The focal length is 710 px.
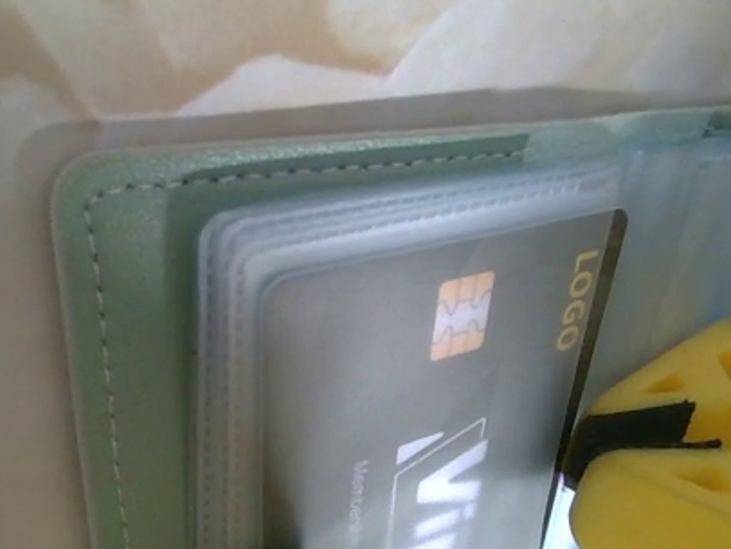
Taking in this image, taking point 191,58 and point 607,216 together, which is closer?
point 191,58

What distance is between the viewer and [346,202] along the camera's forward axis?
3.08 inches

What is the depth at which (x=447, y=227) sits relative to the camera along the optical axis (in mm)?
87

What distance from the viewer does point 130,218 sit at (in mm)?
69

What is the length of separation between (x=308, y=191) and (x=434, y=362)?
2.9cm

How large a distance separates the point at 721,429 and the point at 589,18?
6.2cm

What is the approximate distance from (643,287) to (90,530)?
9.1 centimetres

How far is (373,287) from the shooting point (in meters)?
0.082

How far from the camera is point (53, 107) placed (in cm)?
6.3

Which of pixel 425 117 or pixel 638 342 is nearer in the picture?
pixel 425 117

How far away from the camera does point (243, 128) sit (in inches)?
2.96

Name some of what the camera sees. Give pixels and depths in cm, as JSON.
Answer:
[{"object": "card holder", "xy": [135, 342], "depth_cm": 7.4}]

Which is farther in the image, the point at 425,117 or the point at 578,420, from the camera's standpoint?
the point at 578,420

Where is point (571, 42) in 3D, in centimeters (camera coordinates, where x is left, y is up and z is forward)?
(-2.7, 3.1, 10.0)

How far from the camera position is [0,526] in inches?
2.89

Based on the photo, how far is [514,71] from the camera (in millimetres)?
96

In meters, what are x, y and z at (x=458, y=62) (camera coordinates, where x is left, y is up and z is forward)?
(-0.011, 0.026, 0.090)

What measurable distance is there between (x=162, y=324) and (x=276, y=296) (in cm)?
1.3
